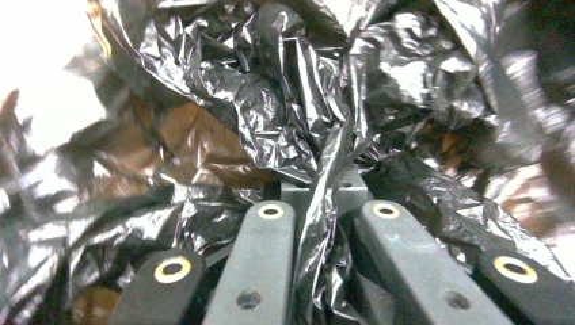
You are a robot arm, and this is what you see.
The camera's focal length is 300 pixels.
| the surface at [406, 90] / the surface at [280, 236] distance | 6.4 centimetres |
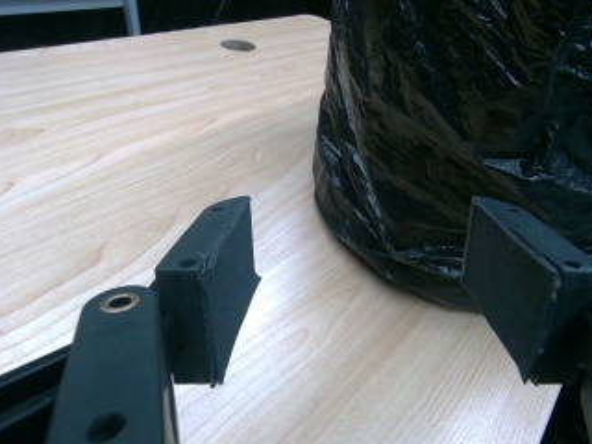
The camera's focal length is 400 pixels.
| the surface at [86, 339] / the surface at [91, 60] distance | 50.6 centimetres |
